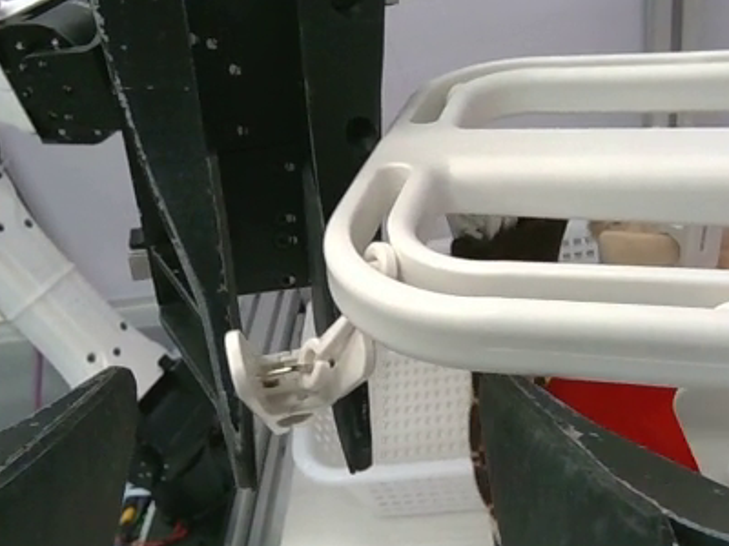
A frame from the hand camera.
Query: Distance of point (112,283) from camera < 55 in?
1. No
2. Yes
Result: 2. Yes
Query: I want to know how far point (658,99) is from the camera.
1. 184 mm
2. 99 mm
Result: 1. 184 mm
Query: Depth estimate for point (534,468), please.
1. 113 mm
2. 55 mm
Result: 1. 113 mm
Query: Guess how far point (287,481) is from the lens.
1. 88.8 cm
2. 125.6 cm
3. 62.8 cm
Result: 3. 62.8 cm
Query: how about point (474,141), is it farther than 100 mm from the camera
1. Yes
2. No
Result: 1. Yes
